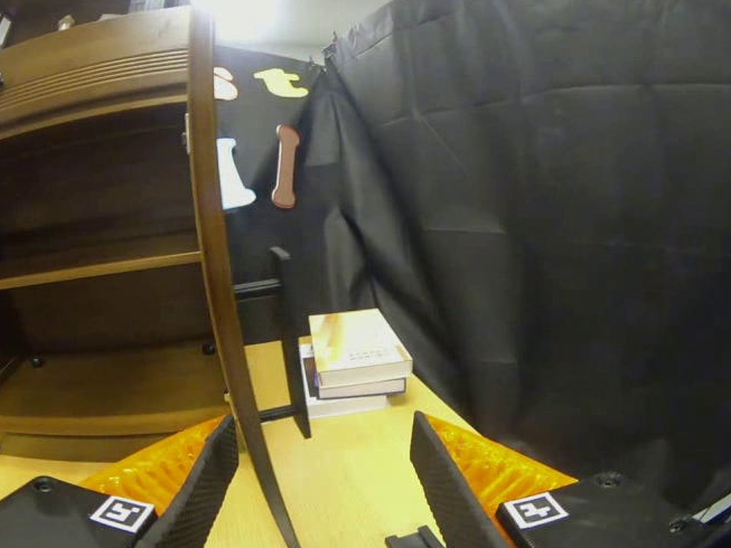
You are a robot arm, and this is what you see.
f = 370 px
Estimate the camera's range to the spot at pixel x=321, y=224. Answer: Around 121.7 centimetres
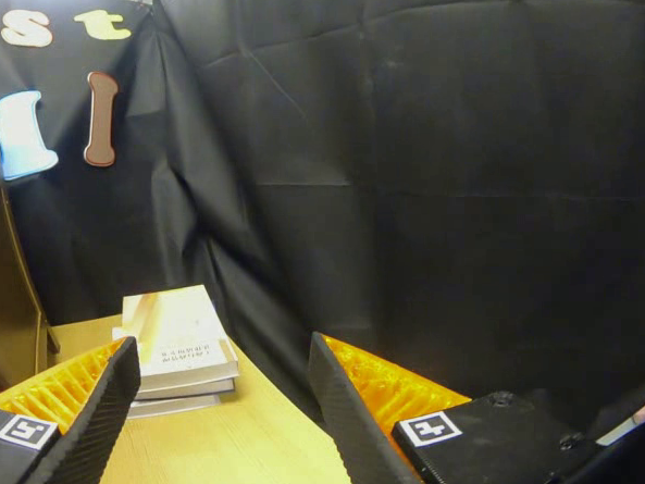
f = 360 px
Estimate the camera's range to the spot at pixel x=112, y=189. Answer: Around 80.8 centimetres
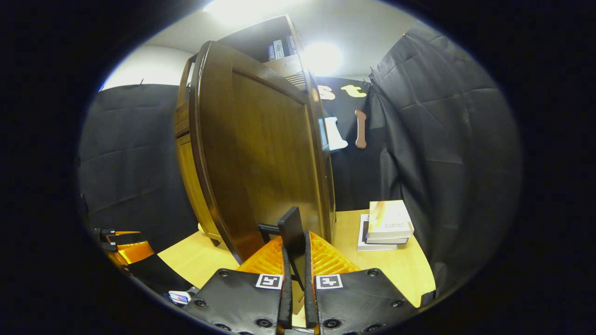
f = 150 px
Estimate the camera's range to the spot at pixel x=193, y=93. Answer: Around 8.0 centimetres
